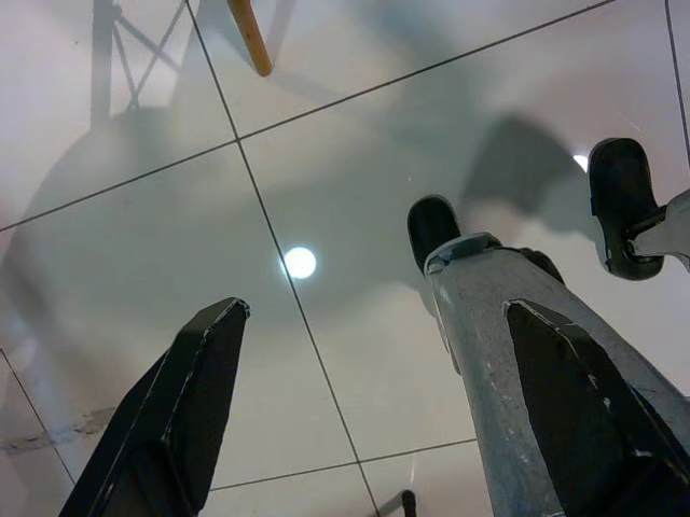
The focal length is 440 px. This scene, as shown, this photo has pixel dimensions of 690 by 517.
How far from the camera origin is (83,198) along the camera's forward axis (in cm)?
67.6

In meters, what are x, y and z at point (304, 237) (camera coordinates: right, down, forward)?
(-0.062, -0.031, 0.641)

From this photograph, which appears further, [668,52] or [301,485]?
[301,485]

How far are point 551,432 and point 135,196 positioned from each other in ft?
2.290

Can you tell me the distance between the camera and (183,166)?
640mm

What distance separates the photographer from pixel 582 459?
78 mm

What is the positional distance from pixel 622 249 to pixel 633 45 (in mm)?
254

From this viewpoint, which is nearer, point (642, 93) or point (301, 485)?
point (642, 93)

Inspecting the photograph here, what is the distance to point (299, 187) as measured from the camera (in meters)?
0.629

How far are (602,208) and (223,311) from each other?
60.1 centimetres

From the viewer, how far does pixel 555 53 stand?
552 millimetres

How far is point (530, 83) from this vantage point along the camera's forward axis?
0.564m

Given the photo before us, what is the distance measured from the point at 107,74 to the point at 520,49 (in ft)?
1.828

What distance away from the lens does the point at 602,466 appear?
0.238 ft

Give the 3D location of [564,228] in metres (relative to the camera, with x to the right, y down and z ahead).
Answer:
(0.297, -0.041, 0.602)

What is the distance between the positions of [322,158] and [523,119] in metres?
0.271

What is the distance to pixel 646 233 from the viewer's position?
51.9 centimetres

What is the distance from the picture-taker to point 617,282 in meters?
0.614

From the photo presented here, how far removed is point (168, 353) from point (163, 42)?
633 millimetres

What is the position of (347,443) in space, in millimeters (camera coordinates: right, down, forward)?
(0, 301, 719)
